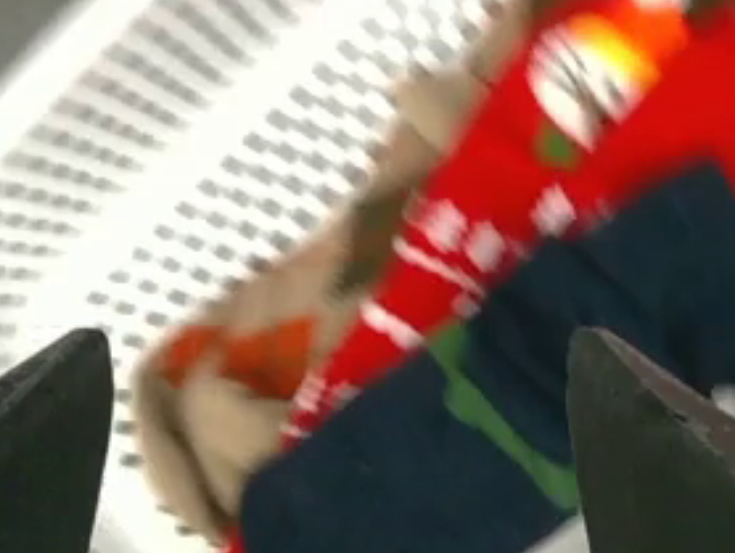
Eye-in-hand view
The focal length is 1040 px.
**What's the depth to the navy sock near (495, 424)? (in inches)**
Its depth is about 13.0 inches.

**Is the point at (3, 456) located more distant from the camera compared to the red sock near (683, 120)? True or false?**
False.

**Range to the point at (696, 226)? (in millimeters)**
I'd estimate 325 millimeters.

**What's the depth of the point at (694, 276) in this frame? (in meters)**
0.327 meters.

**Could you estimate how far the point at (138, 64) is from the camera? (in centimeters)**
About 33.1 centimeters from the camera.

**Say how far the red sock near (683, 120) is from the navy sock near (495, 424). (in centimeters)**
11.4 centimeters

